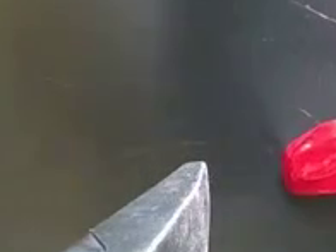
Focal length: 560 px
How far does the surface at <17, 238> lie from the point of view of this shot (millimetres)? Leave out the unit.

230

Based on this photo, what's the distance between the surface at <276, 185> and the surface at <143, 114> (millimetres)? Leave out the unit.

69

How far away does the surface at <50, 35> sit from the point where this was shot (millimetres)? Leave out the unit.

290

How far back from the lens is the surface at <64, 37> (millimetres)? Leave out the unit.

288

